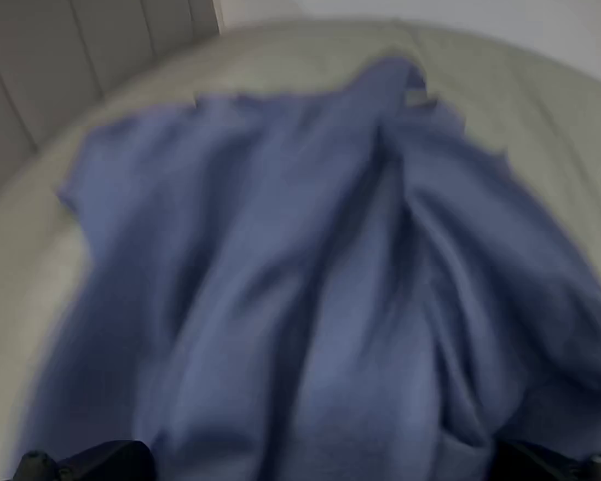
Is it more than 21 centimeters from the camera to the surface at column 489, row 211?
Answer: No.
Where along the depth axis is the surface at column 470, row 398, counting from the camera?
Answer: 6.9 centimeters.
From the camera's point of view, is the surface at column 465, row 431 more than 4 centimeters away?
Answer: Yes.
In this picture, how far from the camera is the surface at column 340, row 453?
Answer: 7.1 centimeters.
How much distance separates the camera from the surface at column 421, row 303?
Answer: 8.8 centimeters.
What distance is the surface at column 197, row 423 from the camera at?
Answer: 6.9 centimeters.
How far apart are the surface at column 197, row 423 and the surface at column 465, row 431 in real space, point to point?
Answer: 7.4 centimeters.
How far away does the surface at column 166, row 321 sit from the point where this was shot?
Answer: 10.0 centimeters.
